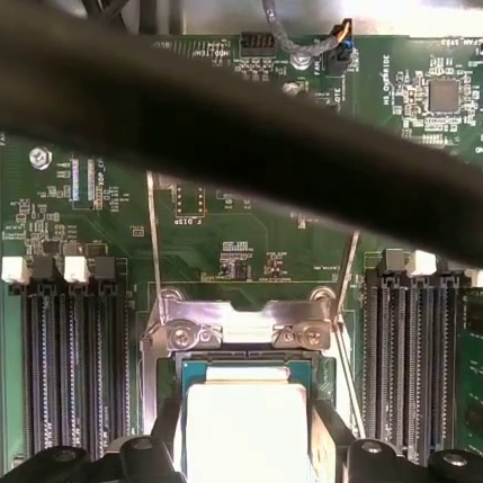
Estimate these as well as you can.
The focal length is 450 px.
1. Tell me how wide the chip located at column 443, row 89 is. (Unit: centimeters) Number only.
1.1
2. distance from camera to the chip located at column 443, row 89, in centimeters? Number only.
15.9
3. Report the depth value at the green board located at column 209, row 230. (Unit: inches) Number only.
6.3
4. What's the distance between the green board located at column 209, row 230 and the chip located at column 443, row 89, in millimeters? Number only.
98
